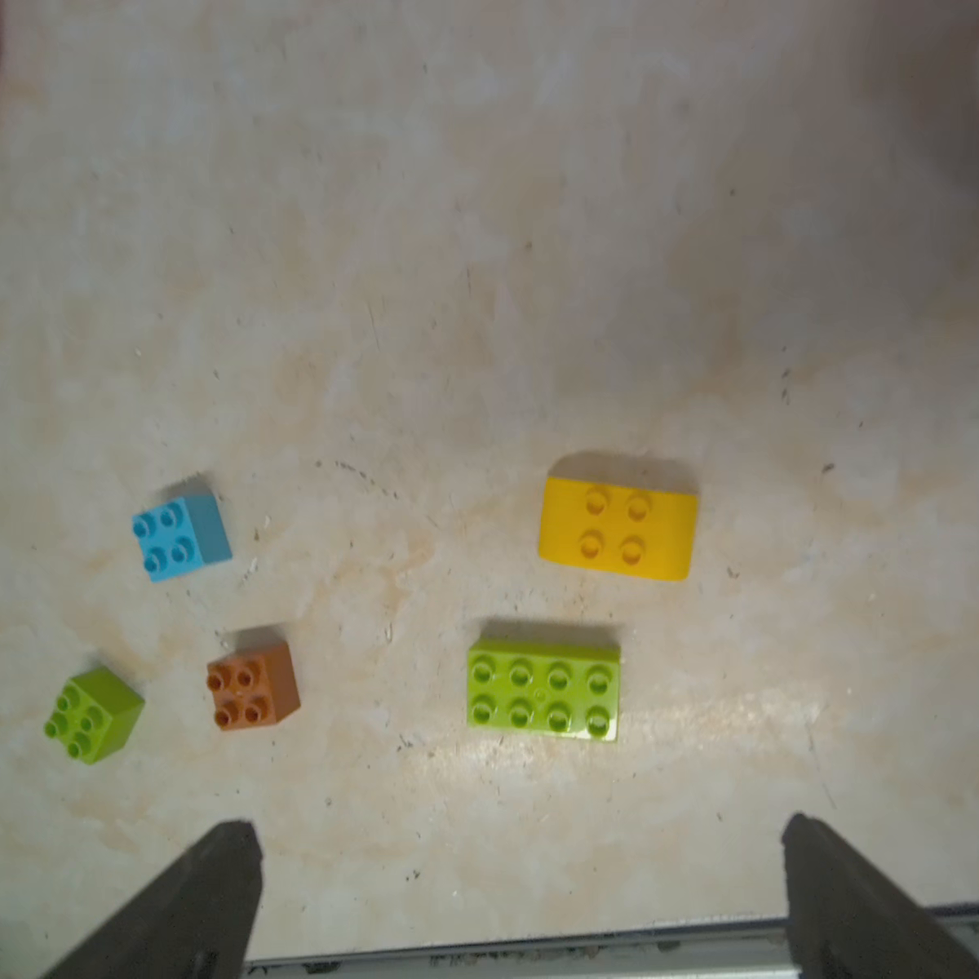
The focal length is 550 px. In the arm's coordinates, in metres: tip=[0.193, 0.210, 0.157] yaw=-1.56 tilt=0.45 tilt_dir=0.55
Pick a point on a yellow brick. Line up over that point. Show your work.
Yellow brick: pixel (606, 528)
Spot straight below the gripper: (605, 611)
Gap right in the picture ≈ 0.001 m
Gap up in the picture ≈ 0.035 m
Picture right, in the arm's axes = (cos(yaw), sin(yaw)) = (cos(-1.56), sin(-1.56)) = (0.011, -1.000)
Picture up, in the arm's axes = (-sin(yaw), cos(yaw)) = (1.000, 0.011)
Move = gap right × picture right + gap up × picture up = 0.001 × (0.011, -1.000) + 0.035 × (1.000, 0.011) = (0.035, -0.001) m
Goal = tip + move = (0.193, 0.210) + (0.035, -0.001) = (0.228, 0.209) m
Length of the move = √(0.035² + (-0.001)²) = 0.035 m
Already lined up (within 0.02 m)? 0.035 ≥ 0.02, so no
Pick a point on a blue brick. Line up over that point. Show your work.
Blue brick: pixel (182, 535)
Spot straight below the gripper: (605, 611)
Gap right in the picture ≈ -0.194 m
Gap up in the picture ≈ 0.025 m
Picture right, in the arm's axes = (cos(yaw), sin(yaw)) = (cos(-1.56), sin(-1.56)) = (0.011, -1.000)
Picture up, in the arm's axes = (-sin(yaw), cos(yaw)) = (1.000, 0.011)
Move = gap right × picture right + gap up × picture up = -0.194 × (0.011, -1.000) + 0.025 × (1.000, 0.011) = (0.023, 0.194) m
Goal = tip + move = (0.193, 0.210) + (0.023, 0.194) = (0.216, 0.404) m
Length of the move = √(0.023² + 0.194²) = 0.195 m
Already lined up (within 0.02 m)? 0.195 ≥ 0.02, so no
